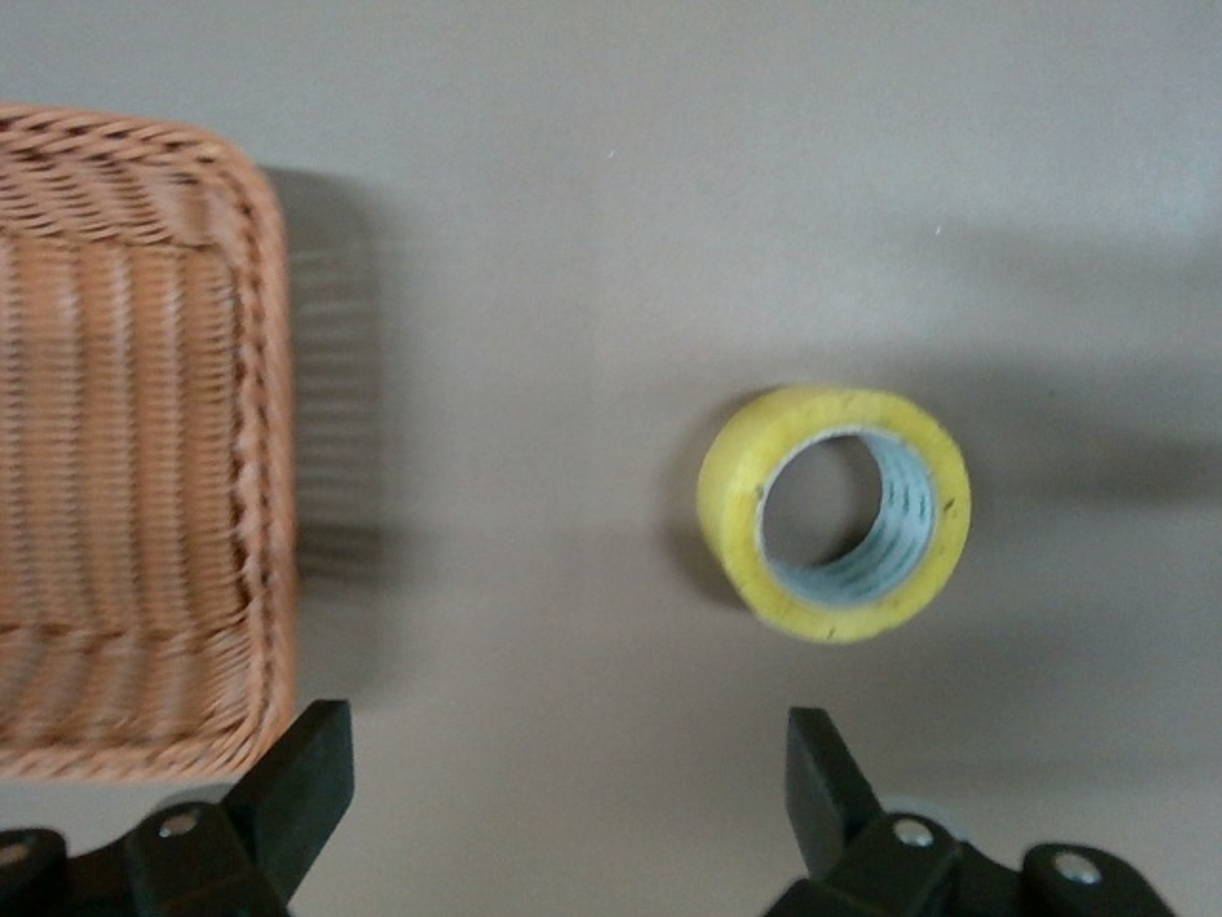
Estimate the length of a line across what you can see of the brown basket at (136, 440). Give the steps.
Physical span ~ 24.3 cm
Edge pixels: (148, 121), (148, 778)
Span in the image = 778 - 121 = 657 px
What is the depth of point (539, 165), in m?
0.319
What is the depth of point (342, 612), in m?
0.345
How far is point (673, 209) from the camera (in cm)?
32.8
